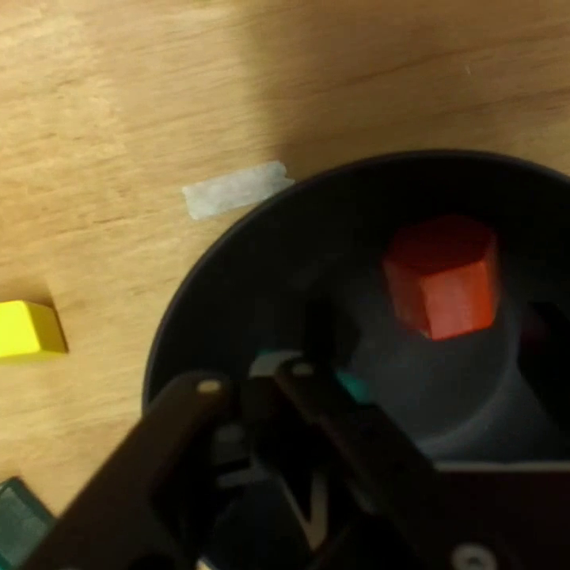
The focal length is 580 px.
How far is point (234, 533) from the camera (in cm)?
20.4
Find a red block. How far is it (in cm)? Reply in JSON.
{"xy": [442, 264], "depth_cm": 18.3}
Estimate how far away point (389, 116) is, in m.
0.210
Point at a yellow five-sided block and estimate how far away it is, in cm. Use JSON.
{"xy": [12, 333], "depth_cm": 21.6}
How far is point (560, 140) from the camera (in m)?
0.212
